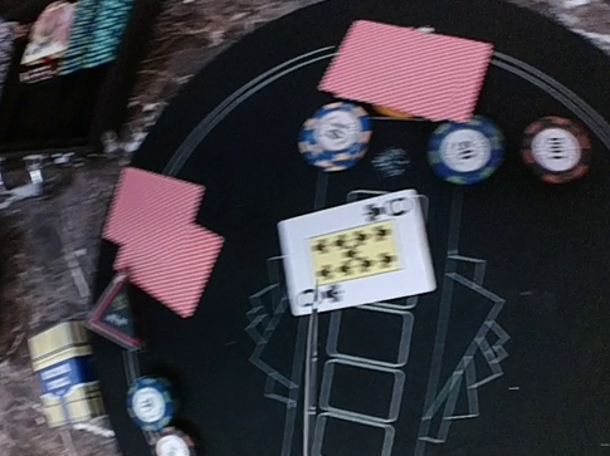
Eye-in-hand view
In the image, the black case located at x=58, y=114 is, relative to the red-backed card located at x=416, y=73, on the left.
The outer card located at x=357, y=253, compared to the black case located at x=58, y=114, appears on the right side in the image.
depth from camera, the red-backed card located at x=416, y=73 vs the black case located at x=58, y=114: closer
